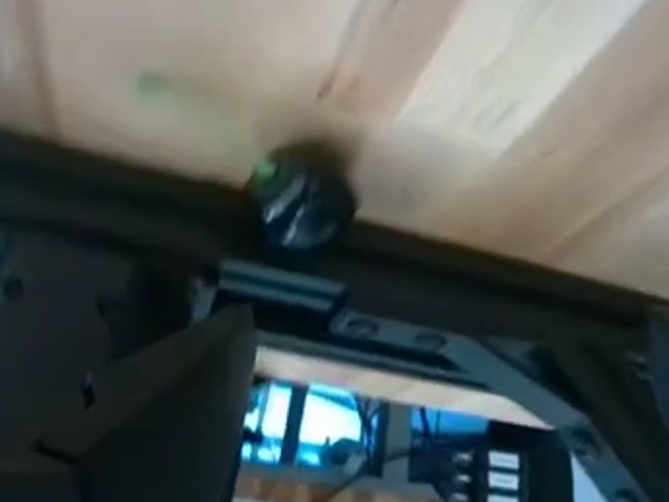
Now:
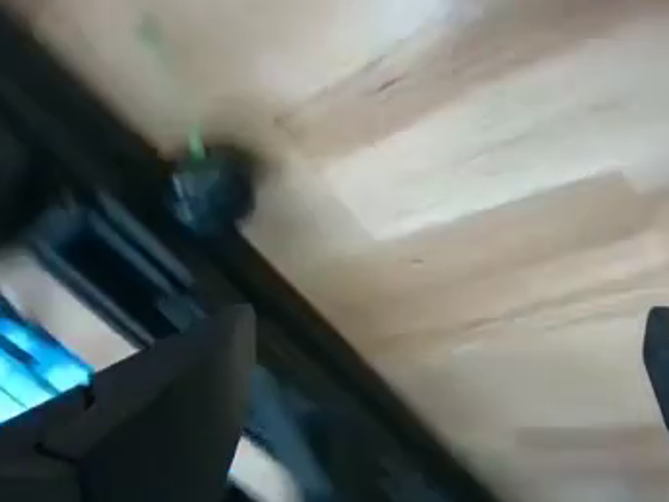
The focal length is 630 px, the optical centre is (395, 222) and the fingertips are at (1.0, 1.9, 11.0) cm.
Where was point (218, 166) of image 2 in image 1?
[299, 174]
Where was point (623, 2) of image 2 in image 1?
out of view
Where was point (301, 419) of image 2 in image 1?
[522, 358]
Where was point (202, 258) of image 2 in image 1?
[348, 264]
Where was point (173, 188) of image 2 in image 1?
[265, 219]
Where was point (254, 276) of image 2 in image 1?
[406, 252]
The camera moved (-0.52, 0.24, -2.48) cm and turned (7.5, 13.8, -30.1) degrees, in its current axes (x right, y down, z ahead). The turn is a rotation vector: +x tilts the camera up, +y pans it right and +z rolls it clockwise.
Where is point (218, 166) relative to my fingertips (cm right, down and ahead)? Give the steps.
In image 1: (299, 174)
Lens distortion: small
Corrected for the turn = (299, 174) rotated by (-7.5, -13.8, 30.1) degrees = (161, 168)
Shift in x = 161 − 218 = -57 px
Pixels from centre = 161 − 395 = -234 px
Depth = (focal length × move right − pixels from centre × move ahead) / shift = (630 × (-0.52) − (-234) × (-2.48)) / (-57) = (-327.6 − 580.32) / (-57) = -907.92 / (-57) = 15.9 cm
Right of the camera = (x − centre x) × depth / focal length = (218 − 395) × 15.9 / 630 = -4.5 cm
Down from the camera = (y − centre y) × depth / focal length = (166 − 222) × 15.9 / 630 = -1.4 cm
Offset = (right, down, depth) − fingertips = (-4.5, -1.4, 15.9) − (1.0, 1.9, 11.0) = (-5.5, -3.3, 4.9) cm
Between the fingers? no
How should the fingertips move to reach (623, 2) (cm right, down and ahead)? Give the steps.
In image 1: out of view, so can't triangulate
Estimated depth ≈ 10.3 cm
Right of the camera = (x − centre x) × depth / focal length = (623 − 395) × 10.3 / 630 = 3.7 cm
Down from the camera = (y − centre y) × depth / focal length = (2 − 222) × 10.3 / 630 = -3.6 cm
Offset = (right, down, depth) − fingertips = (3.7, -3.6, 10.3) − (1.0, 1.9, 11.0) = (2.7, -5.5, -0.7) cm
Between the fingers? no
